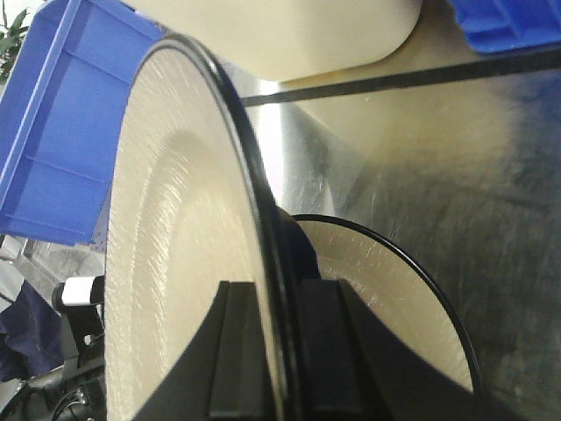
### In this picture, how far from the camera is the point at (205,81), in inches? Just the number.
4.6

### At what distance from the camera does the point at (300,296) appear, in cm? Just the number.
9.5

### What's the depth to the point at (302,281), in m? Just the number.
0.108

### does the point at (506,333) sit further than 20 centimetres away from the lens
Yep.

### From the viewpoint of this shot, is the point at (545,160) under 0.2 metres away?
Nope.

